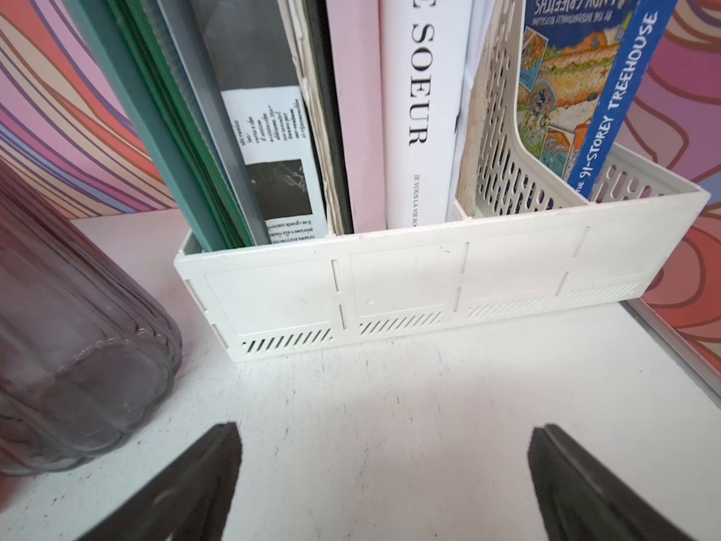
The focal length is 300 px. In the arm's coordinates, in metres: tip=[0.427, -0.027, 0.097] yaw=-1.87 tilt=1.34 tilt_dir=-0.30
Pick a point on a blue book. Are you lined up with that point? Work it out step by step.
Blue book: at (590, 42)
Spot straight below the gripper: (390, 523)
Gap right in the image ≈ 0.134 m
Gap up in the image ≈ 0.211 m
Image right, in the arm's axes = (cos(yaw), sin(yaw)) = (cos(-1.87), sin(-1.87)) = (-0.295, -0.956)
Image up, in the arm's axes = (-sin(yaw), cos(yaw)) = (0.956, -0.295)
Move = gap right × image right + gap up × image up = 0.134 × (-0.295, -0.956) + 0.211 × (0.956, -0.295) = (0.162, -0.190) m
Target = tip + move = (0.427, -0.027) + (0.162, -0.190) = (0.589, -0.217) m
Distance to move = √(0.162² + (-0.190)²) = 0.250 m
Lined up (within 0.02 m)? 0.250 ≥ 0.02, so no
